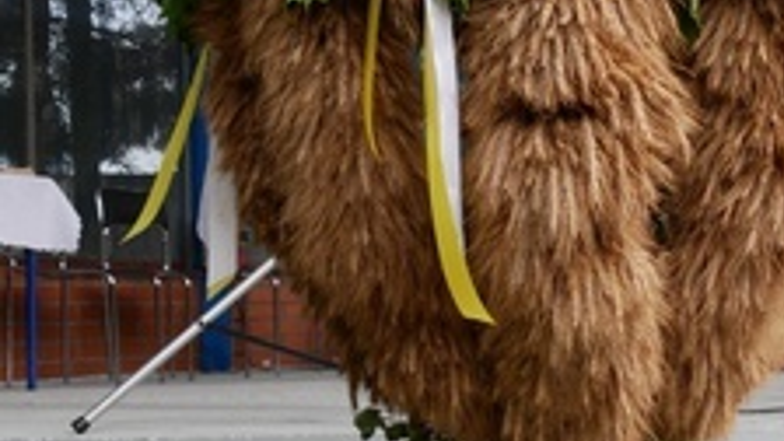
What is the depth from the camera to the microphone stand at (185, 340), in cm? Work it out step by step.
Opposite edges: (72, 432), (276, 260)
Actual size across the line of sight ≈ 45.7 cm
Size in the image = √((276 - 72)² + (432 - 260)²) = 267 px
Focal length ≈ 1920 px
Depth = focal length × actual size / size in the image = 1920 × 45.7 / 267 = 328.6 cm
